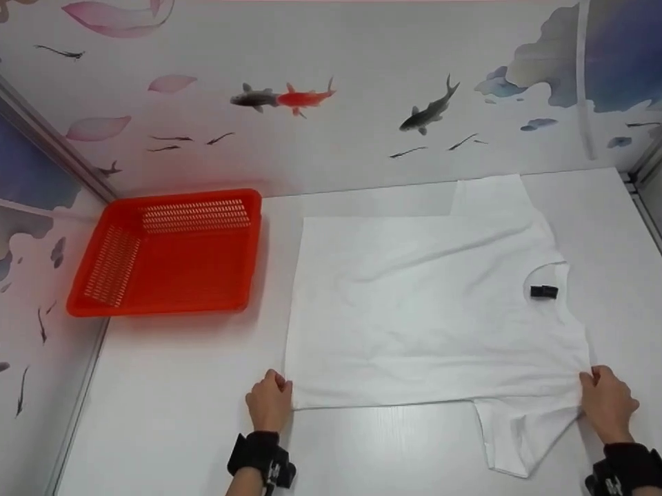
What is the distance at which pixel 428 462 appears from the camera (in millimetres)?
571

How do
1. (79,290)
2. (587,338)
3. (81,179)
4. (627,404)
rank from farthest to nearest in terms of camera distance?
(81,179)
(79,290)
(587,338)
(627,404)

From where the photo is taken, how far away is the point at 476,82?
63.2 centimetres

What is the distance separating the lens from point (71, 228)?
77.4 cm

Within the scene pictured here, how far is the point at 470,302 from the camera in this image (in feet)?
2.210

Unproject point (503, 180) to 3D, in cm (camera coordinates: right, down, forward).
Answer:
(39.1, -15.2, 81.5)

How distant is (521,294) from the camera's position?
667mm

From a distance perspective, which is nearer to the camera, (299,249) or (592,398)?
(592,398)

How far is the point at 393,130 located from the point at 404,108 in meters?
0.051

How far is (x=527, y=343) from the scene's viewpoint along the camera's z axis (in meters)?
0.624

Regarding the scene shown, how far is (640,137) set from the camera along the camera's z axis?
71.9 cm

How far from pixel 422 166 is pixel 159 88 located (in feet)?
1.721

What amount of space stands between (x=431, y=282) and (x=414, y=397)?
0.702ft

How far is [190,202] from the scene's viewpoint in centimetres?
80.9

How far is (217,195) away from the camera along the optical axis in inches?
31.00

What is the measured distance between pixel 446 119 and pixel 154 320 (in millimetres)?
719

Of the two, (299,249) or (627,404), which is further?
(299,249)

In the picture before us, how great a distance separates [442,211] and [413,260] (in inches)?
5.67

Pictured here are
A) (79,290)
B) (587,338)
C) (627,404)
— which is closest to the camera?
(627,404)

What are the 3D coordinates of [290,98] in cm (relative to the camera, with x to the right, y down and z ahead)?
(-7.3, -27.0, 66.5)

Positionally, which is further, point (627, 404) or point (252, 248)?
point (252, 248)

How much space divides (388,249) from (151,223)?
0.547 m

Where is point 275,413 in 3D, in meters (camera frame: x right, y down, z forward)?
(-0.084, 0.254, 0.565)
